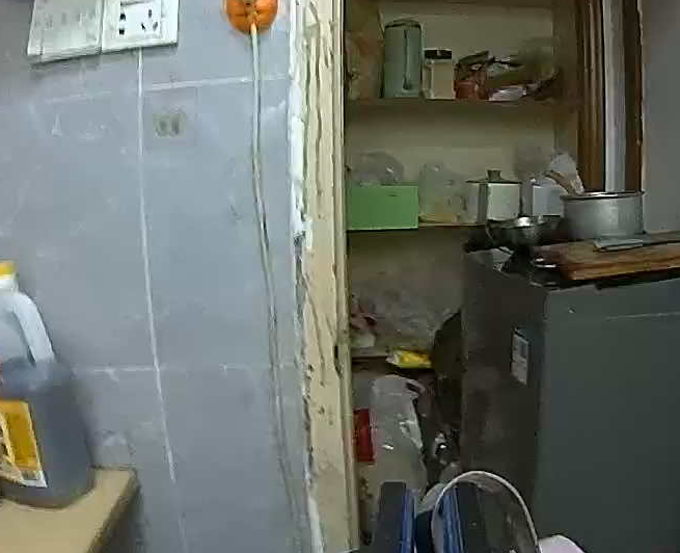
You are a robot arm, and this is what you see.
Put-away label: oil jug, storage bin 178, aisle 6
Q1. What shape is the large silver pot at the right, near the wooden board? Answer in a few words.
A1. Round, like a short cylinder

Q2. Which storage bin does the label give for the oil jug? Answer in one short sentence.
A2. The oil jug goes in storage bin 178.

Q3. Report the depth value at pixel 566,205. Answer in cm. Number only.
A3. 137

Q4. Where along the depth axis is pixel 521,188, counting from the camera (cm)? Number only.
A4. 188

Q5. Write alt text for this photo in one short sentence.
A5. A tiled wall stands beside a cluttered set of shelves and a dark cabinet with cookware on top.

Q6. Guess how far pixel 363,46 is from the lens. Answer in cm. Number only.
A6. 186

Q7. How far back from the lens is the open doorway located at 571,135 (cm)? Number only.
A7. 189

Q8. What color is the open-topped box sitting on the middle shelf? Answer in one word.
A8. Green

